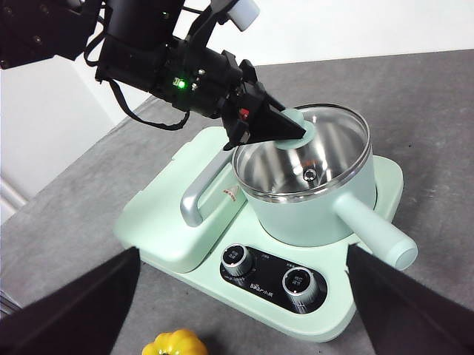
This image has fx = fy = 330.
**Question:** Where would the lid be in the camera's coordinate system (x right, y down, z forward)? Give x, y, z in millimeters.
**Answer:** (43, -4, 401)

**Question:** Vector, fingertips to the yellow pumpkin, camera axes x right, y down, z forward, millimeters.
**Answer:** (-67, 149, 238)

